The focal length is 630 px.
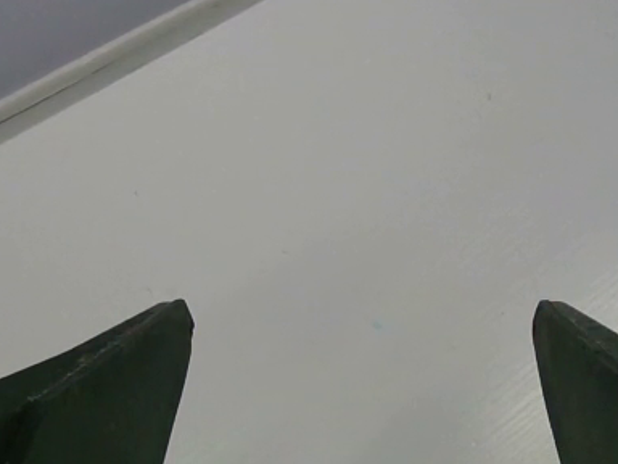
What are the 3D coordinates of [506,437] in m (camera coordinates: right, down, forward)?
(0.105, 0.109, 0.323)

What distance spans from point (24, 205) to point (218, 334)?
0.175 m

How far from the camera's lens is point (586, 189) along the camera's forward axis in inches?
15.33

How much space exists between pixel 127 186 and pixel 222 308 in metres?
0.121

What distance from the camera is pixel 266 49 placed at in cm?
49.5

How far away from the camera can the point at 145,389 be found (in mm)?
128

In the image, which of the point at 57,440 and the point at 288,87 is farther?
the point at 288,87

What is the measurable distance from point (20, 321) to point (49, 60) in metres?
0.219

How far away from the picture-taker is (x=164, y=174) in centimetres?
44.8

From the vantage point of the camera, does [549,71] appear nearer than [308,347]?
No

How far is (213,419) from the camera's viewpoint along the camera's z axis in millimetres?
355

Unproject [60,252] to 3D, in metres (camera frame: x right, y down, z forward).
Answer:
(-0.159, 0.013, 0.428)

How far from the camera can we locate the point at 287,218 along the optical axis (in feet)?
1.358

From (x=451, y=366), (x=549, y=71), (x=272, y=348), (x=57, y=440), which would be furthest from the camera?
(x=549, y=71)

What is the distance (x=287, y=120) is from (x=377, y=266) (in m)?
0.135

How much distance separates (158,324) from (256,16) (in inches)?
16.73

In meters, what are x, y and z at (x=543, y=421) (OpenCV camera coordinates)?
(0.126, 0.102, 0.324)

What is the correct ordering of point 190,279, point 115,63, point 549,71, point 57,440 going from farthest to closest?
point 115,63 → point 549,71 → point 190,279 → point 57,440

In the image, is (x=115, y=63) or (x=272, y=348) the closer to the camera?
(x=272, y=348)

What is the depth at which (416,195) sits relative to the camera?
40.7 cm

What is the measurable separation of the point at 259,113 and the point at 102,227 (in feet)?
0.437

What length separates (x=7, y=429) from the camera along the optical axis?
0.084 m

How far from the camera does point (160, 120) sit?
47.4cm
